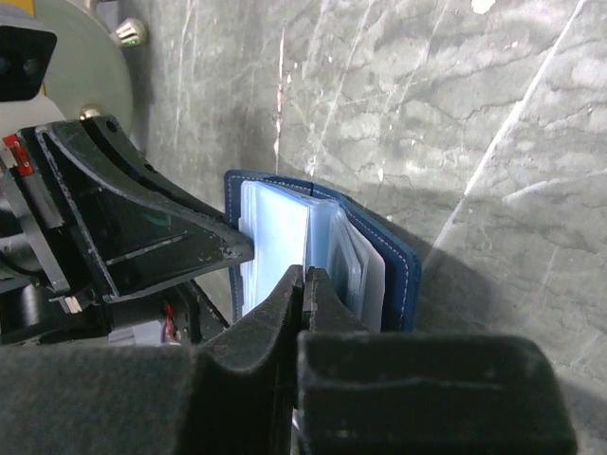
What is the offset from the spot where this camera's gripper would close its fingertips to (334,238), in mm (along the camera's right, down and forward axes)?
(11, -13, 25)

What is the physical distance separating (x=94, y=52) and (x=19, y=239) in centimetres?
24.2

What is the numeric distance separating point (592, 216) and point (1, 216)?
27.3cm

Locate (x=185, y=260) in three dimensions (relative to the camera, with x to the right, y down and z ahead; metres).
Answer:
(-0.067, 0.018, 0.237)

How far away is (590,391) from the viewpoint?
106mm

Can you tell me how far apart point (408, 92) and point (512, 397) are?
13.3cm

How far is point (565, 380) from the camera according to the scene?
111 millimetres

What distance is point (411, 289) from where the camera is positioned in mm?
146

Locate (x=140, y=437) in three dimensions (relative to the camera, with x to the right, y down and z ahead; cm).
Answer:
(-1.1, 1.5, 3.0)

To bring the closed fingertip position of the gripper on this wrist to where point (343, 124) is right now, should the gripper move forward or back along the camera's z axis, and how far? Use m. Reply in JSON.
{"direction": "forward", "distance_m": 0.029}

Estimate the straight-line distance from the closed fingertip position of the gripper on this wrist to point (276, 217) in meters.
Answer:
0.060

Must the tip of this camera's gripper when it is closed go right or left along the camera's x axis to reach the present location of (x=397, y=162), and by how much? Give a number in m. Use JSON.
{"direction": "right", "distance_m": 0.034}

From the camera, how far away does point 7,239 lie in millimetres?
233

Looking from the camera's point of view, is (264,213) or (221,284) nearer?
(264,213)

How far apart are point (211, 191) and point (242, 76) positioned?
103mm

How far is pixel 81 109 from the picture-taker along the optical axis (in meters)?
0.417

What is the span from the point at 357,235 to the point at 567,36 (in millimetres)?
94

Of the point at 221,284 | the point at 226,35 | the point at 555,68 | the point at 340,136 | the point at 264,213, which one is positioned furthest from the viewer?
the point at 221,284

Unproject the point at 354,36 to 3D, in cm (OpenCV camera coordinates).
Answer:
(2.1, -7.8, 16.5)

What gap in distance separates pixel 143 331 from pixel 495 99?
17.72 inches

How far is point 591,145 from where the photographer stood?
0.098m

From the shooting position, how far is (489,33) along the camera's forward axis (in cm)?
11.6

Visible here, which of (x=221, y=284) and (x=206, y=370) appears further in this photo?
(x=221, y=284)

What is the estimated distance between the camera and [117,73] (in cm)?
42.0

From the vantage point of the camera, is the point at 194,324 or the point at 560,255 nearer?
the point at 560,255

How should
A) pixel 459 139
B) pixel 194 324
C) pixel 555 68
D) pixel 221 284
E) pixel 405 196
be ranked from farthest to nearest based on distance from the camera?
pixel 194 324, pixel 221 284, pixel 405 196, pixel 459 139, pixel 555 68

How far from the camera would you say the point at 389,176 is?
16.0 cm
